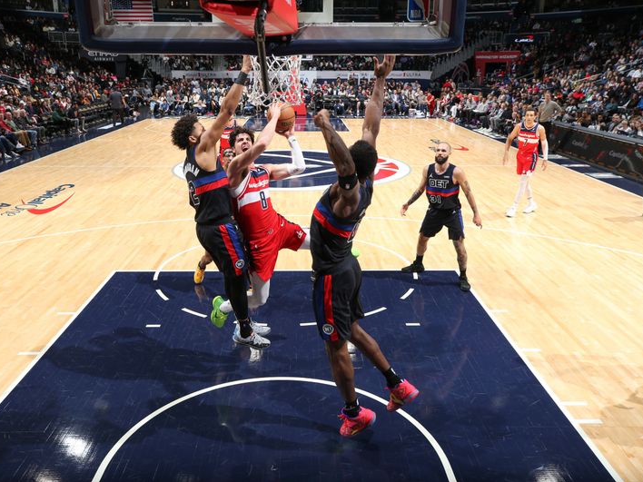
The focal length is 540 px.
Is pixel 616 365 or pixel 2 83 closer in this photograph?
pixel 616 365

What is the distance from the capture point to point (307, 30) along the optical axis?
383 cm

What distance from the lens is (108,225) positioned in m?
8.68

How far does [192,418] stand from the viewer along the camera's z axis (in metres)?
3.97

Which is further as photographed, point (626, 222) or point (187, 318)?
point (626, 222)

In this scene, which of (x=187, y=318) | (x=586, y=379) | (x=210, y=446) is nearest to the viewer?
(x=210, y=446)

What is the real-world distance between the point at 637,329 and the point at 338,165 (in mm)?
4037

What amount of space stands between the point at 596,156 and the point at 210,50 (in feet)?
42.0

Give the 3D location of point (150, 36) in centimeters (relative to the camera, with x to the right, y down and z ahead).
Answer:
(-120, -143, 374)

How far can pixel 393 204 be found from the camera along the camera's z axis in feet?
32.9

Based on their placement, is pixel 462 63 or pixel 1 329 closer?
pixel 1 329

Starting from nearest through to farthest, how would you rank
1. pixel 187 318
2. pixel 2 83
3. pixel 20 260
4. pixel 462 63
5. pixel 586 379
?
pixel 586 379 < pixel 187 318 < pixel 20 260 < pixel 2 83 < pixel 462 63

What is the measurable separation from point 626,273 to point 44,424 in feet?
21.9

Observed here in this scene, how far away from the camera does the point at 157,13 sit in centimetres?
393

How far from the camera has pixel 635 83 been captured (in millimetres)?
18306

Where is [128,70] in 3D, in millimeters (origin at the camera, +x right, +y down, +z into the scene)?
(-12517, -11067, 34566)

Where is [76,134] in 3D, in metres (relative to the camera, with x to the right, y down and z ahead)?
(-8.66, -3.76, 18.82)

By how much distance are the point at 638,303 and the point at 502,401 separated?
2.85 meters

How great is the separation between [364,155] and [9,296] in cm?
483

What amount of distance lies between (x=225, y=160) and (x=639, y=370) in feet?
15.5

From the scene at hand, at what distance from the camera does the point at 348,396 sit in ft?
12.2

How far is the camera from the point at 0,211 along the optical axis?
9366 millimetres

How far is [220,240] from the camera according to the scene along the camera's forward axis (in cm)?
454
